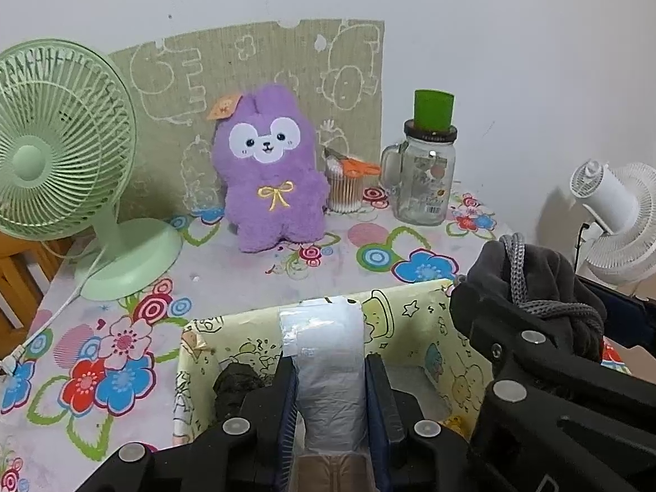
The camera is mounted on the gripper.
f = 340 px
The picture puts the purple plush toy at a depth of 40.1 centimeters.
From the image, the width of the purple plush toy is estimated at 12.4 centimeters.
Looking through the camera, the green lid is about 38.0 centimeters away.
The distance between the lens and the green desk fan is 21.1 centimeters.
